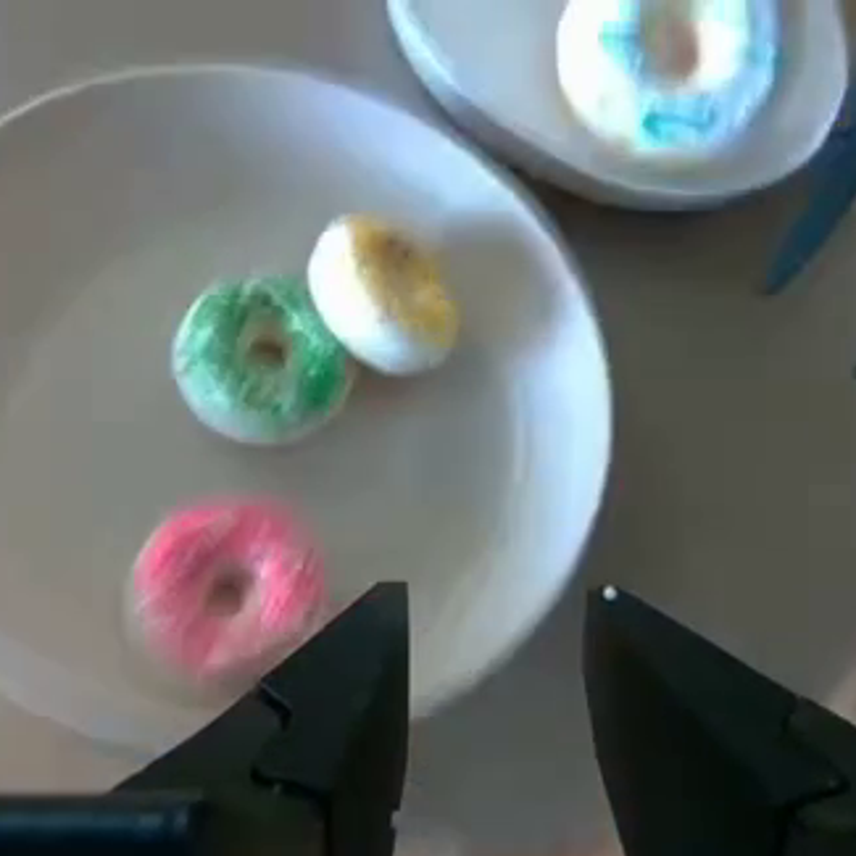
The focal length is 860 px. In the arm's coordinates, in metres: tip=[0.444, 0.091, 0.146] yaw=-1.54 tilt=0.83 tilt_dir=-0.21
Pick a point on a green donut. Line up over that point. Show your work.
Green donut: pixel (262, 356)
Spot straight below the gripper: (347, 768)
Error right in the image: about -0.035 m
Error up in the image: about 0.104 m
Image right, in the arm's axes = (cos(yaw), sin(yaw)) = (cos(-1.54), sin(-1.54)) = (0.031, -1.000)
Image up, in the arm's axes = (-sin(yaw), cos(yaw)) = (1.000, 0.031)
Move = error right * image right + error up * image up = -0.035 * (0.031, -1.000) + 0.104 * (1.000, 0.031) = (0.103, 0.038) m
Goal = tip + move = (0.444, 0.091) + (0.103, 0.038) = (0.547, 0.129) m
Distance to move = sqrt(0.103^2 + 0.038^2) = 0.110 m
Lined up already (within 0.02 m)? 0.110 >= 0.02, so no
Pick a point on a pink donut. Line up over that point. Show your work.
Pink donut: pixel (222, 586)
Spot straight below the gripper: (347, 768)
Error right in the image: about -0.038 m
Error up in the image: about 0.039 m
Image right, in the arm's axes = (cos(yaw), sin(yaw)) = (cos(-1.54), sin(-1.54)) = (0.031, -1.000)
Image up, in the arm's axes = (-sin(yaw), cos(yaw)) = (1.000, 0.031)
Move = error right * image right + error up * image up = -0.038 * (0.031, -1.000) + 0.039 * (1.000, 0.031) = (0.038, 0.039) m
Goal = tip + move = (0.444, 0.091) + (0.038, 0.039) = (0.482, 0.130) m
Distance to move = sqrt(0.038^2 + 0.039^2) = 0.054 m
Lined up already (within 0.02 m)? 0.054 >= 0.02, so no
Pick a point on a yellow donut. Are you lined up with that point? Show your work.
Yellow donut: pixel (385, 285)
Spot straight below the gripper: (347, 768)
Error right in the image: about -0.003 m
Error up in the image: about 0.123 m
Image right, in the arm's axes = (cos(yaw), sin(yaw)) = (cos(-1.54), sin(-1.54)) = (0.031, -1.000)
Image up, in the arm's axes = (-sin(yaw), cos(yaw)) = (1.000, 0.031)
Move = error right * image right + error up * image up = -0.003 * (0.031, -1.000) + 0.123 * (1.000, 0.031) = (0.123, 0.007) m
Goal = tip + move = (0.444, 0.091) + (0.123, 0.007) = (0.567, 0.098) m
Distance to move = sqrt(0.123^2 + 0.007^2) = 0.123 m
Lined up (within 0.02 m)? 0.123 >= 0.02, so no
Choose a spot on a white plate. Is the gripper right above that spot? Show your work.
White plate: pixel (493, 119)
Spot straight below the gripper: (347, 768)
Error right in the image: about 0.035 m
Error up in the image: about 0.212 m
Image right, in the arm's axes = (cos(yaw), sin(yaw)) = (cos(-1.54), sin(-1.54)) = (0.031, -1.000)
Image up, in the arm's axes = (-sin(yaw), cos(yaw)) = (1.000, 0.031)
Move = error right * image right + error up * image up = 0.035 * (0.031, -1.000) + 0.212 * (1.000, 0.031) = (0.213, -0.028) m
Goal = tip + move = (0.444, 0.091) + (0.213, -0.028) = (0.657, 0.063) m
Distance to move = sqrt(0.213^2 + (-0.028)^2) = 0.215 m
Lined up (within 0.02 m)? 0.215 >= 0.02, so no
